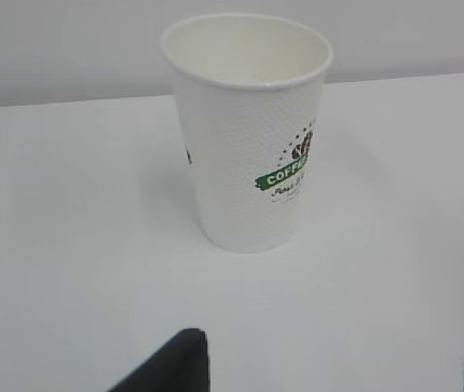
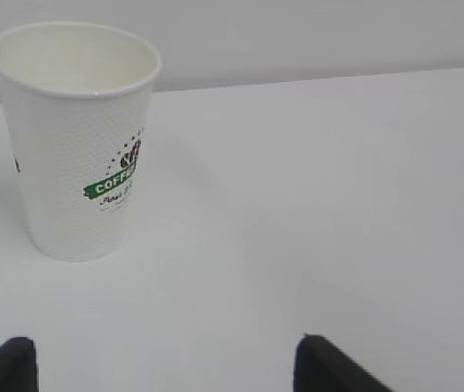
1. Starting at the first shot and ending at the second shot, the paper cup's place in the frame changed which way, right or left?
left
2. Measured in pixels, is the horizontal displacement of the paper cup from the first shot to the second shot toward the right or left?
left
